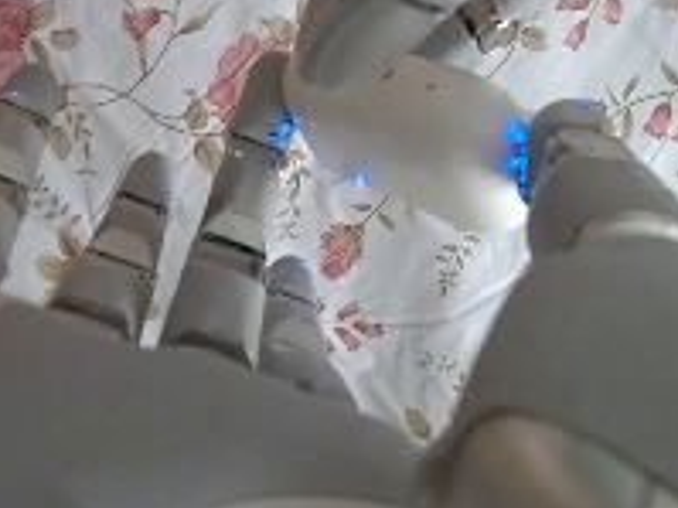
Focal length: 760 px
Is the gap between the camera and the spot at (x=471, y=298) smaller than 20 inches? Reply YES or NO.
NO
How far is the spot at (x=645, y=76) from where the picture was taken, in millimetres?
567 millimetres
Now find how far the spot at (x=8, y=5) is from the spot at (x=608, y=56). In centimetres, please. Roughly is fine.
45 centimetres
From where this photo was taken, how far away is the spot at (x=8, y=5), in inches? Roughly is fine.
21 inches
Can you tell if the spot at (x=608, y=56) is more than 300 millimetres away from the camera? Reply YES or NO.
YES
